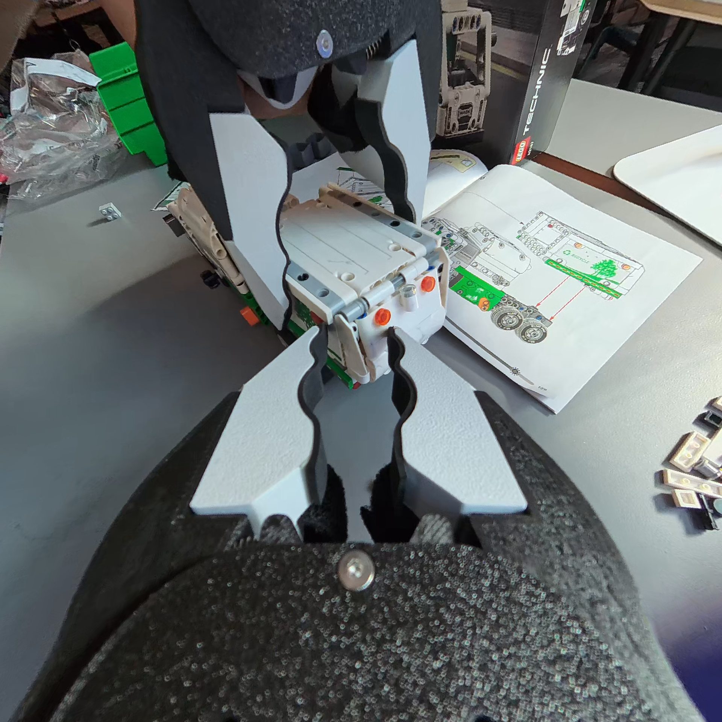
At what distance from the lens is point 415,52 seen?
0.12 metres

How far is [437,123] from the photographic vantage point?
1.111ft

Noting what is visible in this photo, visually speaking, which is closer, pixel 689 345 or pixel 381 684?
pixel 381 684

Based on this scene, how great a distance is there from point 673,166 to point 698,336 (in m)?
0.19

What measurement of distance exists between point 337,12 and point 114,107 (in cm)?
49.1

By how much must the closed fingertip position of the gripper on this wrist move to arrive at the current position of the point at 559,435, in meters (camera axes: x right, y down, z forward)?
(0.119, 0.059, 0.028)

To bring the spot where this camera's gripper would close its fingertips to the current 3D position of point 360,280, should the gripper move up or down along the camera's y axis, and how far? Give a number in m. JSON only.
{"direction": "up", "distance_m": 0.023}

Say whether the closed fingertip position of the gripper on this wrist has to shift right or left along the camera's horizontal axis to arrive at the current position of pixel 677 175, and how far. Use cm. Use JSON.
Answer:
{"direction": "right", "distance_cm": 28.4}

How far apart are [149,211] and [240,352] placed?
297 mm

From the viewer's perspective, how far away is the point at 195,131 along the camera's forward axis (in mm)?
95

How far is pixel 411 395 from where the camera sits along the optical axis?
0.09 metres

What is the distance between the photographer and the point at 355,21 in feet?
0.32

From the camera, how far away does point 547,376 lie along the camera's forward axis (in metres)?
0.20

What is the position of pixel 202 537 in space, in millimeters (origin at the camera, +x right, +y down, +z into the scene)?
(-30, 34, 58)

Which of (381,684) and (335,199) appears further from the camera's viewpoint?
(335,199)

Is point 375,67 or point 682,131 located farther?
point 682,131

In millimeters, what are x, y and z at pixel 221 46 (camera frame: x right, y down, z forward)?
(-38, -87, 83)

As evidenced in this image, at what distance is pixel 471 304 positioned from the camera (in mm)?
230

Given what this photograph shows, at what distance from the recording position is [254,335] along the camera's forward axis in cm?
25.9

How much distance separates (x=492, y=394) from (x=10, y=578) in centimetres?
32.3

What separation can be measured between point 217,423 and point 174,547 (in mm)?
32

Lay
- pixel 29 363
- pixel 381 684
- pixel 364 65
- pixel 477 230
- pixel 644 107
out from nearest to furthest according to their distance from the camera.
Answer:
1. pixel 381 684
2. pixel 364 65
3. pixel 477 230
4. pixel 29 363
5. pixel 644 107

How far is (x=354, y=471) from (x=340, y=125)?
0.18 meters

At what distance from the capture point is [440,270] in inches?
6.46

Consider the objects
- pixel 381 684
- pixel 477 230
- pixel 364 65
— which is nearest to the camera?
pixel 381 684

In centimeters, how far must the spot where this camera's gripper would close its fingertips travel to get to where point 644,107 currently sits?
45.7

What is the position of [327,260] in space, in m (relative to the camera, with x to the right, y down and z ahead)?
(-0.017, -0.052, 0.157)
